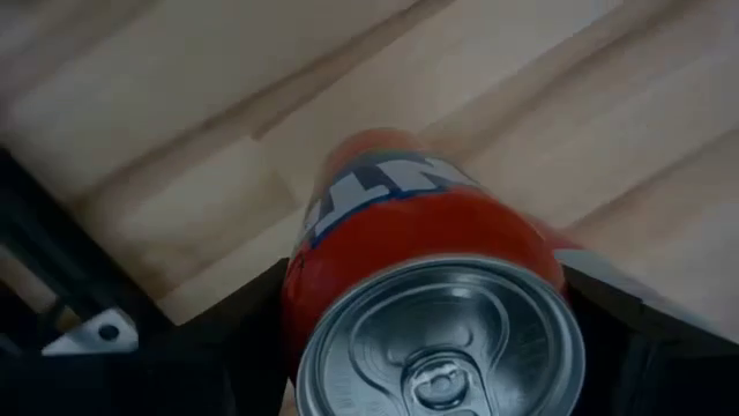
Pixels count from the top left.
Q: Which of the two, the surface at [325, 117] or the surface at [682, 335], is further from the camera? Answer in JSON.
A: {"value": "surface at [325, 117]"}
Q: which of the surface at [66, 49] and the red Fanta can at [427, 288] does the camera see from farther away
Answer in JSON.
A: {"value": "surface at [66, 49]"}
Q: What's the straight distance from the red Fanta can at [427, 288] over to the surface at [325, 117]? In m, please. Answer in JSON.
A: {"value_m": 0.144}
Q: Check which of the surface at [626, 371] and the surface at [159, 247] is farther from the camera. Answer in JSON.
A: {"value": "surface at [159, 247]"}
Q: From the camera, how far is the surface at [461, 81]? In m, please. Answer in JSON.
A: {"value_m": 0.194}
